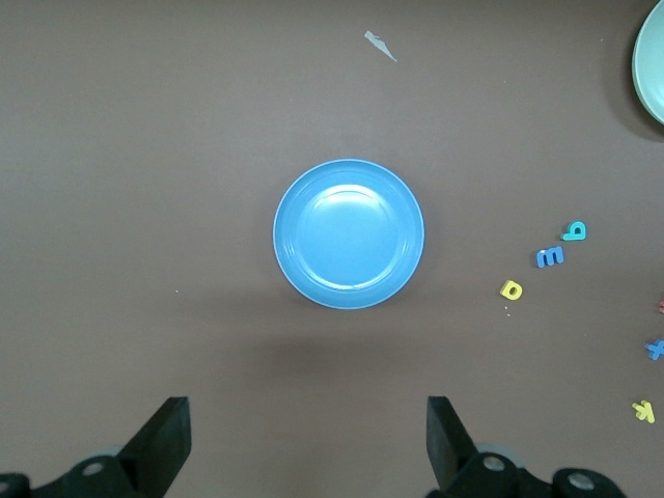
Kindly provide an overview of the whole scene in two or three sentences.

The scene is viewed from above and consists of a mostly bare grey-brown surface with a round blue plate near the centre. Small letter-like pieces in blue, turquoise and yellow are scattered on the right, and a pale turquoise dish is partly visible at the upper right corner. Two dark gripper parts extend into view from the bottom, and a small pale scrap lies near the top.

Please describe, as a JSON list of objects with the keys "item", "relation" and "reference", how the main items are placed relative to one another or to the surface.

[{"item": "blue plate", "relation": "on", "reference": "grey-brown surface"}, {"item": "blue letter m", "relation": "next to", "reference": "turquoise letter-like piece"}, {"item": "yellow ring-shaped piece", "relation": "on", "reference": "grey-brown surface"}]

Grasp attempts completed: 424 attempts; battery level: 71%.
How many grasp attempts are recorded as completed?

The record states that 424 grasp attempts have been completed.

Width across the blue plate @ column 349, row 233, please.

~0.197 m

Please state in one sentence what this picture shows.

The picture shows a blue plate on a plain grey-brown surface, with several small colourful letter-like pieces to the right, part of a pale turquoise dish at the upper right, and dark gripper parts along the bottom edge.

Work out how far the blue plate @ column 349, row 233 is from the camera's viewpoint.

~0.544 m

